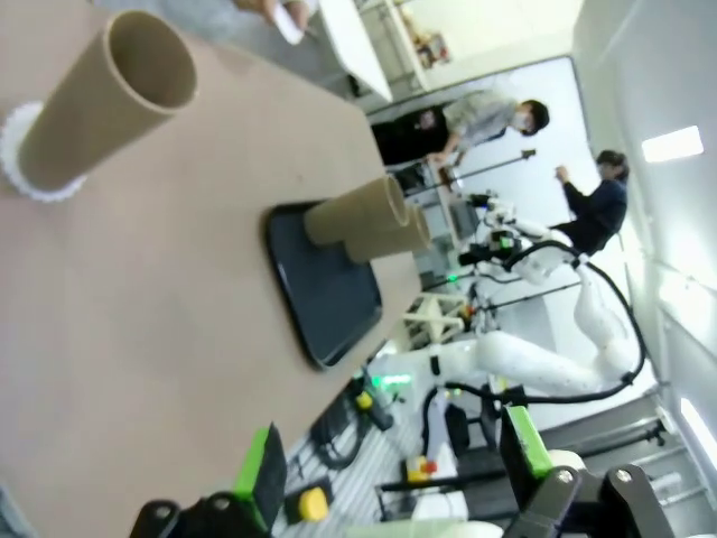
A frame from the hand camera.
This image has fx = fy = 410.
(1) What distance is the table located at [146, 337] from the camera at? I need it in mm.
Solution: approximately 344 mm
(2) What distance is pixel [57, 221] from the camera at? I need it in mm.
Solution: approximately 280 mm
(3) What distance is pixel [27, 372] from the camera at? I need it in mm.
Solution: approximately 225 mm
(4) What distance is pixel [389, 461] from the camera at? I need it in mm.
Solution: approximately 1065 mm
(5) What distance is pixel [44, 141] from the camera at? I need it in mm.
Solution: approximately 225 mm
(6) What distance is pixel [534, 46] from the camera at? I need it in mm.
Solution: approximately 3012 mm
